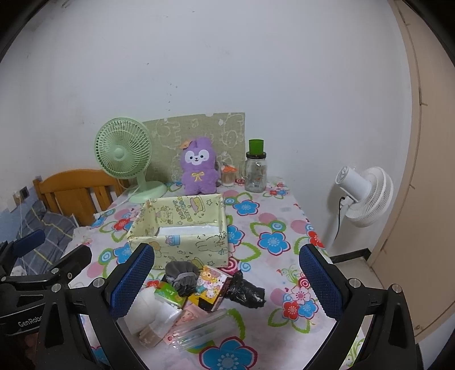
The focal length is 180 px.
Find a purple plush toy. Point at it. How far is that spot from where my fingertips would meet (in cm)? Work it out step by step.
Where the fingertips would meet: at (227, 243), depth ≈ 12.9 cm
Purple plush toy: at (199, 176), depth ≈ 61.3 cm
Forward = object depth − fingertip depth = 61.3 − 12.9 = 48.4 cm
Right of the fingertips ≈ -9.4 cm
Down from the fingertips ≈ -10.1 cm
Distance = √(forward² + right² + down²) = √(48.4² + (-9.4)² + (-10.1)²) = 50.3 cm
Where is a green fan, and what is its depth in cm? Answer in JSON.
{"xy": [122, 141], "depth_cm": 45.9}
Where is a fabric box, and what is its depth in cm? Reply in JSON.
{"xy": [201, 248], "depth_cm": 30.6}
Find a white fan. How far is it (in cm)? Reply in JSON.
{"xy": [368, 190], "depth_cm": 55.4}
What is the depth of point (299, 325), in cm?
21.2
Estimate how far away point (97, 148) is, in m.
0.45
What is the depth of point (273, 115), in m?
0.64
